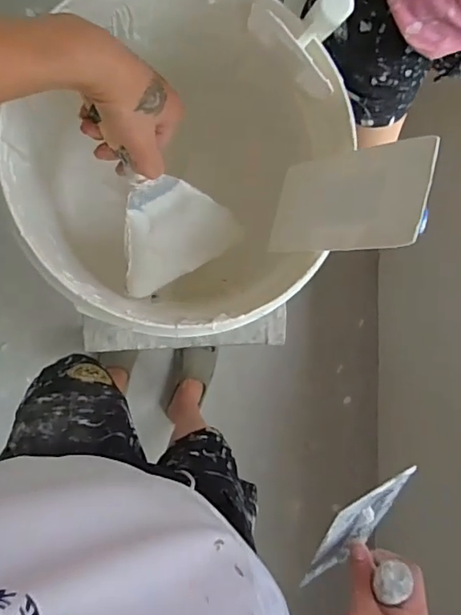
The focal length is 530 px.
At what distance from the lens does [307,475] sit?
151.4cm

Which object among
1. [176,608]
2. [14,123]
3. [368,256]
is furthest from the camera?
[368,256]

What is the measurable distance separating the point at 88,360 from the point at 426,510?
2.911 feet

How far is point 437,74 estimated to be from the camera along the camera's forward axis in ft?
2.429

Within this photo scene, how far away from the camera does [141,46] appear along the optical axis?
20.09 inches

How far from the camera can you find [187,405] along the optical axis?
4.379 ft

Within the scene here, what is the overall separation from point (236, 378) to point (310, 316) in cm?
27.0

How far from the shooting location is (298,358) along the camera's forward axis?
4.947ft

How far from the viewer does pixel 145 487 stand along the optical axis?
1.307ft

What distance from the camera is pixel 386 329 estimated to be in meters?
1.481

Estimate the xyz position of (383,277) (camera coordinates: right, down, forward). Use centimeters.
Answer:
(41.8, -8.5, 145.4)

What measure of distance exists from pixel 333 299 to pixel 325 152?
1.017 m

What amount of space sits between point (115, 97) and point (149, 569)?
31.6 centimetres

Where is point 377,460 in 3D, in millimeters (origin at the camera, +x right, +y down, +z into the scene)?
(405, 421, 1505)

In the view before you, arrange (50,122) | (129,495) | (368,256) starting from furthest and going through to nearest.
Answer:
(368,256), (50,122), (129,495)

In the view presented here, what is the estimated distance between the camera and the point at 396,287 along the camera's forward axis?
1.421 m

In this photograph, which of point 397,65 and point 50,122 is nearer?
point 50,122

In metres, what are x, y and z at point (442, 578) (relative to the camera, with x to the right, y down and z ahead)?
(0.486, 0.620, 1.271)

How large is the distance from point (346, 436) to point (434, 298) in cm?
47.6

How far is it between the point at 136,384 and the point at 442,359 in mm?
776

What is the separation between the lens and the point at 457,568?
1.224 meters

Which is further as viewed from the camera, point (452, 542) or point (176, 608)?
point (452, 542)
